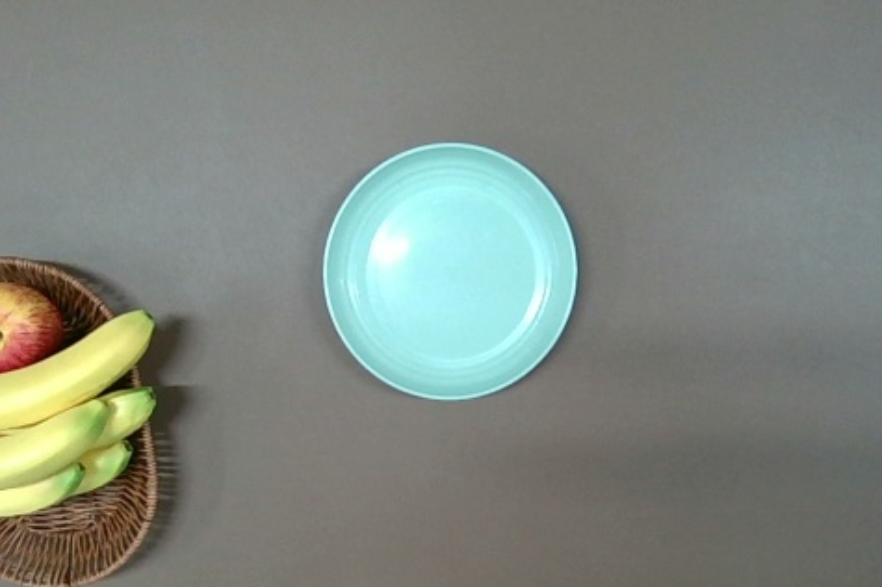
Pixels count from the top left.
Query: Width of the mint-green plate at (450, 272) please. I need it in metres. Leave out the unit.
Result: 0.201
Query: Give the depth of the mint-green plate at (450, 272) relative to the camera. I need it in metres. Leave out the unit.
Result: 0.580
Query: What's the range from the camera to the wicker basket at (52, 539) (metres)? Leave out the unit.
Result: 0.626
